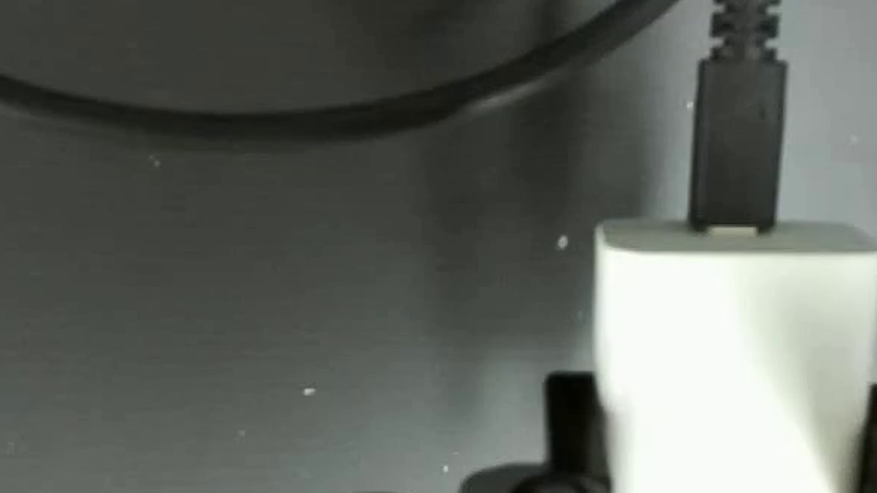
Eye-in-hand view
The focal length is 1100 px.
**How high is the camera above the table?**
209 millimeters

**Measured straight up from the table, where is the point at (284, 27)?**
0 millimeters

